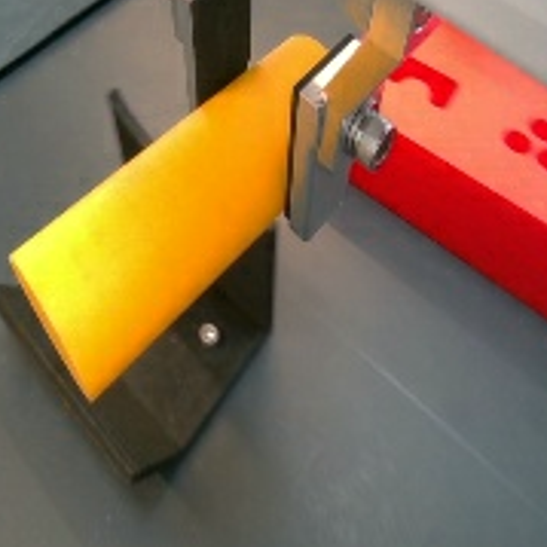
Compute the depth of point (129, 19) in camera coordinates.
42.1 centimeters.
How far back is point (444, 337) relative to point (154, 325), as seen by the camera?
16.2 centimeters.
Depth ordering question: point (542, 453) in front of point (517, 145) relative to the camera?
Yes.
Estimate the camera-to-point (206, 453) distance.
25.2 centimeters.
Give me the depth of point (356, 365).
27.9 centimeters.
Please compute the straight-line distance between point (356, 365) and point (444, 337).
5.6 centimeters.
